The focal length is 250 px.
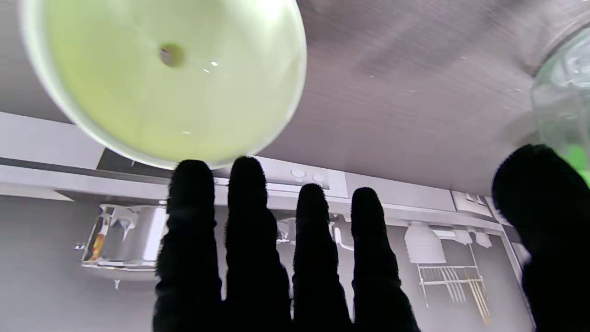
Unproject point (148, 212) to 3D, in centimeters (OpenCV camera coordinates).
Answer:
(-21.7, 6.9, 35.7)

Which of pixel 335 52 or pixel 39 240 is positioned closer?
pixel 335 52

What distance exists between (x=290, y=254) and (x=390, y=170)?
0.819ft

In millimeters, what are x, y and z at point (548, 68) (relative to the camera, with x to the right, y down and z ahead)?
(193, -75, 193)

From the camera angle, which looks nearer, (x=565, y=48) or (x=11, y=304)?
(x=565, y=48)

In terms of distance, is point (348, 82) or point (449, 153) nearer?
point (348, 82)

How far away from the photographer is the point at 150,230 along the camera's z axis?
0.35 metres

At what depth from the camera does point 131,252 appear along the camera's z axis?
1.076 ft

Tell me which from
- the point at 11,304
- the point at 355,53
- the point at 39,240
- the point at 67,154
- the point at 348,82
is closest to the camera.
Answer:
the point at 355,53

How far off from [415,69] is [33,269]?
1.503ft

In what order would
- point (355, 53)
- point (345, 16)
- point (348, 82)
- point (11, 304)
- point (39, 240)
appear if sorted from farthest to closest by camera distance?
point (39, 240), point (11, 304), point (348, 82), point (355, 53), point (345, 16)

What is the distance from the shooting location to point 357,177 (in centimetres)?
52.8

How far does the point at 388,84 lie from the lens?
0.757 ft

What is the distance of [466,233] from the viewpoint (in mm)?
600

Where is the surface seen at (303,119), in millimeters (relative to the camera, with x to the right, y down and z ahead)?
(3, -54, 305)

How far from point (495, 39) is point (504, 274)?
2.159ft

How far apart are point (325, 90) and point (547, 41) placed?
0.545 ft

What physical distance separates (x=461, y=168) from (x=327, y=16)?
414 millimetres

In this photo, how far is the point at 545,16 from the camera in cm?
15.3

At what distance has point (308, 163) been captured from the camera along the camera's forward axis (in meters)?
0.47

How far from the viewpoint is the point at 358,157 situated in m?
0.43

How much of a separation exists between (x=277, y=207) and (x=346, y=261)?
0.15 m

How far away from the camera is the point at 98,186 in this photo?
33.9 centimetres
